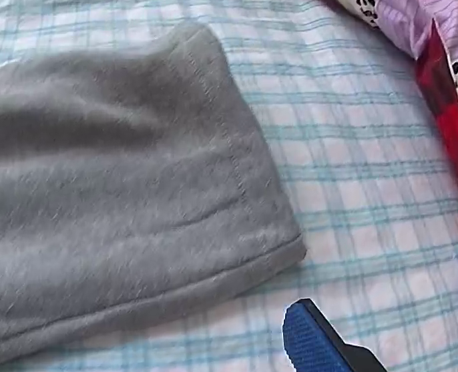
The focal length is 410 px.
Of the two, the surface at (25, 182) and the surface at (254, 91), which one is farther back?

the surface at (254, 91)

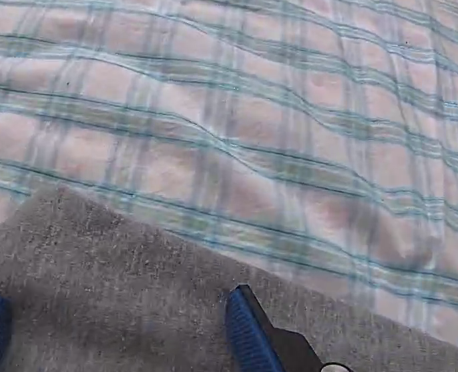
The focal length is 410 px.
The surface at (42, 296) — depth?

11.0 cm

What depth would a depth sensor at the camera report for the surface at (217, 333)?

11.9 cm

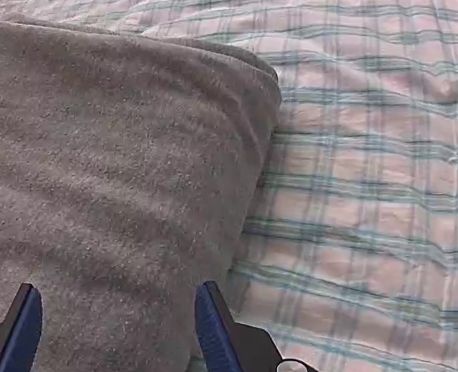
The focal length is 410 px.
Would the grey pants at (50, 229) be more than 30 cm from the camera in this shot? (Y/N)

N

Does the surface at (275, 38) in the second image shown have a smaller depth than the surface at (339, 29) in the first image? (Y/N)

Y

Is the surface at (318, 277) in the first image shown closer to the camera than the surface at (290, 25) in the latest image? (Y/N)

Y

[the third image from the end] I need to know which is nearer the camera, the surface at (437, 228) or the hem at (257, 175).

the hem at (257, 175)

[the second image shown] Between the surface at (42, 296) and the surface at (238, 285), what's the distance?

6.1 cm

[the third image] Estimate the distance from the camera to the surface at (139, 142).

19.6 cm

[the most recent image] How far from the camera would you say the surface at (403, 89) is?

26.8 cm

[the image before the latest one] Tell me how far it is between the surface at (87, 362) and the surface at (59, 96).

11.1 cm

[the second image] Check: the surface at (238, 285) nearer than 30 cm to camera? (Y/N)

Y

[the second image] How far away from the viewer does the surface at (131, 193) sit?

15.1 cm

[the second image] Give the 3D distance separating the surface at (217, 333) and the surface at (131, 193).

6.2 cm

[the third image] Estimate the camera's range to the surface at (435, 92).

25.8 cm

